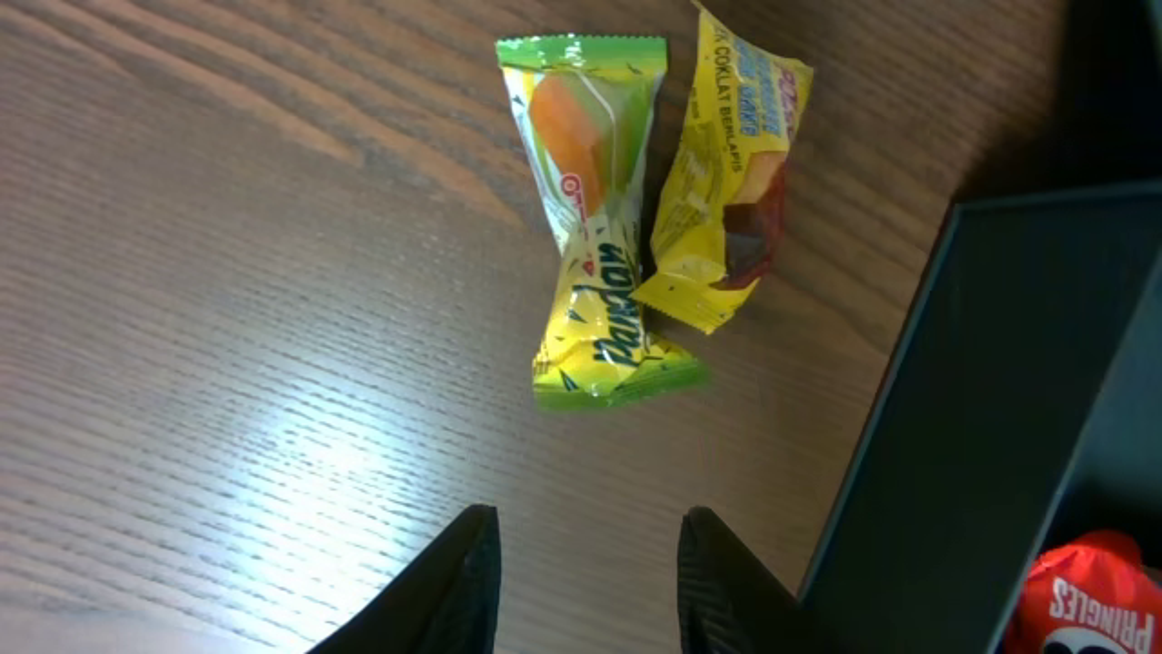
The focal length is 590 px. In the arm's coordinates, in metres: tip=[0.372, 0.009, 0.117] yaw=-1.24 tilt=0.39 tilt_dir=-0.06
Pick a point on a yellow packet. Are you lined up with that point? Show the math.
Yellow packet: pixel (719, 208)
Spot straight below the gripper: (537, 404)
Gap right in the picture: about 0.060 m
Gap up in the picture: about 0.063 m
Picture right, in the arm's axes = (cos(yaw), sin(yaw)) = (cos(-1.24), sin(-1.24)) = (0.325, -0.946)
Picture up, in the arm's axes = (-sin(yaw), cos(yaw)) = (0.946, 0.325)
Move = gap right * picture right + gap up * picture up = 0.060 * (0.325, -0.946) + 0.063 * (0.946, 0.325) = (0.079, -0.036) m
Goal = tip + move = (0.372, 0.009) + (0.079, -0.036) = (0.451, -0.027) m
Length of the move = sqrt(0.079^2 + (-0.036)^2) = 0.087 m
Lined up (within 0.02 m)? 0.087 >= 0.02, so no
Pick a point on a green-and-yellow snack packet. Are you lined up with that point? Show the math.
Green-and-yellow snack packet: pixel (583, 80)
Spot straight below the gripper: (537, 404)
Gap right in the picture: about 0.017 m
Gap up in the picture: about 0.104 m
Picture right, in the arm's axes = (cos(yaw), sin(yaw)) = (cos(-1.24), sin(-1.24)) = (0.325, -0.946)
Picture up, in the arm's axes = (-sin(yaw), cos(yaw)) = (0.946, 0.325)
Move = gap right * picture right + gap up * picture up = 0.017 * (0.325, -0.946) + 0.104 * (0.946, 0.325) = (0.104, 0.018) m
Goal = tip + move = (0.372, 0.009) + (0.104, 0.018) = (0.476, 0.027) m
Length of the move = sqrt(0.104^2 + 0.018^2) = 0.106 m
Lined up (within 0.02 m)? 0.106 >= 0.02, so no
